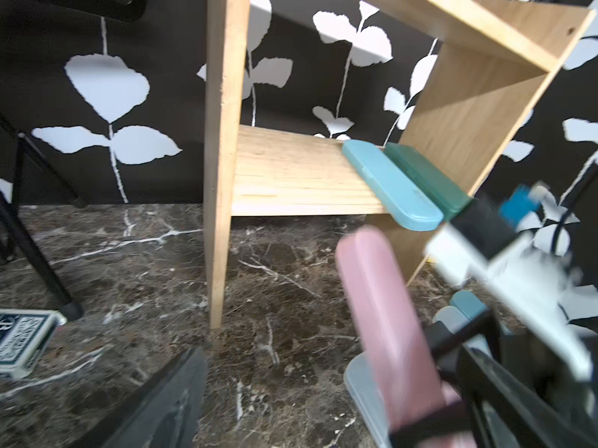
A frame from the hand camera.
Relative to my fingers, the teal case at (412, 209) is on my right.
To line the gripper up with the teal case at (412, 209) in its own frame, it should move 99 millimetres right and 47 millimetres down.
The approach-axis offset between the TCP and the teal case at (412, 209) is 227 millimetres.
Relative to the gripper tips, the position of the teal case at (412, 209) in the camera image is higher.
